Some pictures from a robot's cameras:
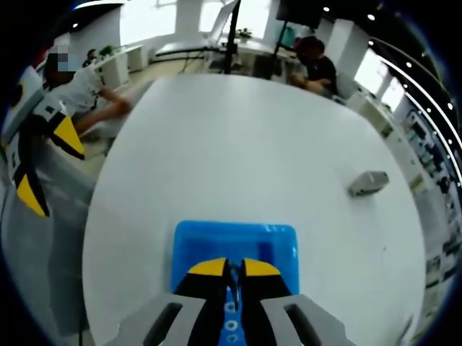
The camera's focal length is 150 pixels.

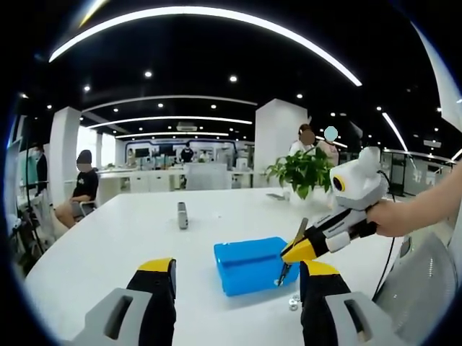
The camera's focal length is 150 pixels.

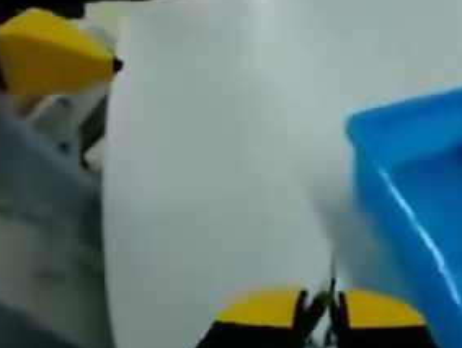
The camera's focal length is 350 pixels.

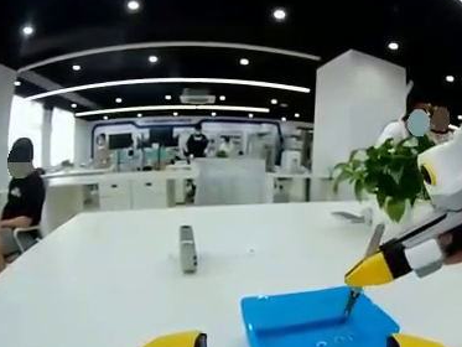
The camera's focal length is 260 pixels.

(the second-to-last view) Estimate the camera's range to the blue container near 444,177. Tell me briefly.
It's roughly 21.0 centimetres from the lens.

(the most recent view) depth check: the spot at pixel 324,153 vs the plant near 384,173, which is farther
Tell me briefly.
The more distant is the spot at pixel 324,153.

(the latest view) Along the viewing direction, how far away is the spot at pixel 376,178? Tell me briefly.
The spot at pixel 376,178 sits about 67.1 centimetres away.

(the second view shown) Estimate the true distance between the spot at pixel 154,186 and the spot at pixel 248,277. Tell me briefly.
I'd say 254.1 centimetres.

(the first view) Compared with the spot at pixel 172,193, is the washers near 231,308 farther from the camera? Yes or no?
no

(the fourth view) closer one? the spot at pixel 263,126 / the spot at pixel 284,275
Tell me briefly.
The spot at pixel 284,275 is closer.

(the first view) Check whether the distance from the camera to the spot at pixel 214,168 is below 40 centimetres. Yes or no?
yes

